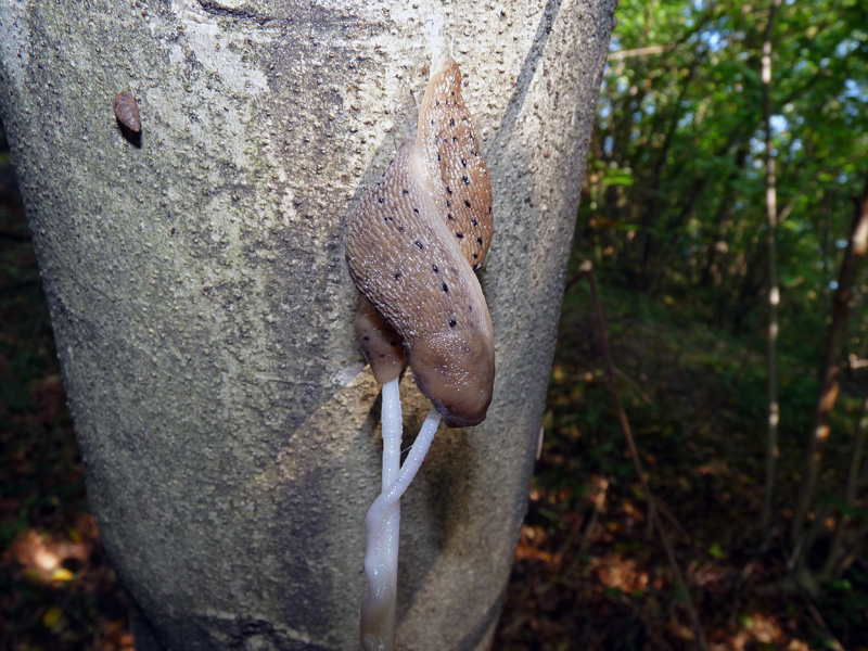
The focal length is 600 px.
What would you say the width of the mating slug pair is?
(1) 0.04 m
(2) 0.06 m
Answer: 1
Give the true size of the mating slug pair along its longest axis.
(1) 0.02 m
(2) 0.03 m
(3) 0.10 m
(4) 0.06 m
Answer: 3
depth of the mating slug pair
(1) 0.17 m
(2) 0.32 m
Answer: 1
